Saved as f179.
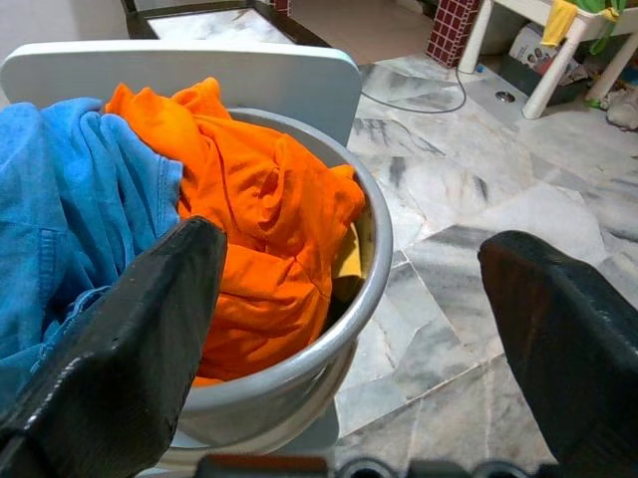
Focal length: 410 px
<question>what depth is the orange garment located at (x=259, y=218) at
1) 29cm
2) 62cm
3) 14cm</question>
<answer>1) 29cm</answer>
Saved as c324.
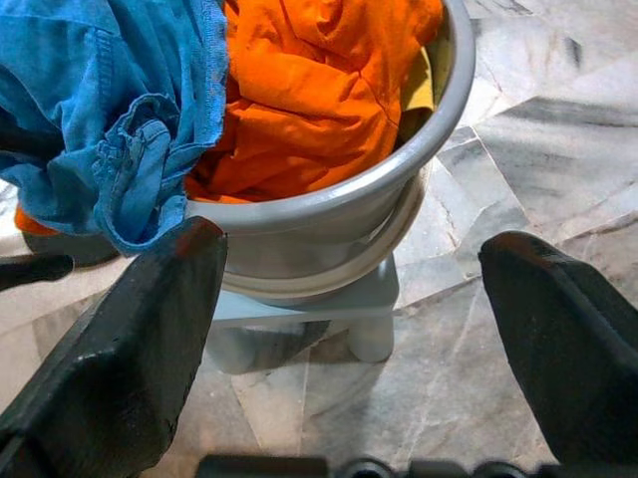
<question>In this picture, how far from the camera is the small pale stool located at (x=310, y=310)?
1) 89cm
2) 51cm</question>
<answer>2) 51cm</answer>
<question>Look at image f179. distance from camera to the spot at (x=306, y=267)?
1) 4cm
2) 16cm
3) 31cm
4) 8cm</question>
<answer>3) 31cm</answer>
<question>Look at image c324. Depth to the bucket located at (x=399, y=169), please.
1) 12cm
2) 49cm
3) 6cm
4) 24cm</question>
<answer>4) 24cm</answer>
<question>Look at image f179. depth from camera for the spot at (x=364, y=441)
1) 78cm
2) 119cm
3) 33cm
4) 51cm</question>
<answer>1) 78cm</answer>
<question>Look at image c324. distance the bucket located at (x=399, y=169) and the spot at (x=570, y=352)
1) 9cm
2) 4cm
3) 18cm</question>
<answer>3) 18cm</answer>
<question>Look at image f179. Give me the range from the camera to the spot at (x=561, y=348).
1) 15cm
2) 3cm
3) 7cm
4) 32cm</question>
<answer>3) 7cm</answer>
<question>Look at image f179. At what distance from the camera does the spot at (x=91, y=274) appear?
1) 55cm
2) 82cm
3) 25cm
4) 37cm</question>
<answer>3) 25cm</answer>
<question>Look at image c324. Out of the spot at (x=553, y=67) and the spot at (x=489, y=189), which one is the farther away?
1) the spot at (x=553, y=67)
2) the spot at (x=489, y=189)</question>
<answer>1) the spot at (x=553, y=67)</answer>
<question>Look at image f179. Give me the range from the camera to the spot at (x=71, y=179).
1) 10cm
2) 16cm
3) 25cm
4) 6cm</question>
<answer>3) 25cm</answer>
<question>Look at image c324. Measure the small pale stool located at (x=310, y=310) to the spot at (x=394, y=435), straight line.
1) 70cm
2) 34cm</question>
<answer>2) 34cm</answer>
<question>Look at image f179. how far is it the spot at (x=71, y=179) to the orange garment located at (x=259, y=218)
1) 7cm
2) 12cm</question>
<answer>2) 12cm</answer>
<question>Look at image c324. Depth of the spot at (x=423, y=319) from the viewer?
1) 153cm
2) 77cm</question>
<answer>2) 77cm</answer>
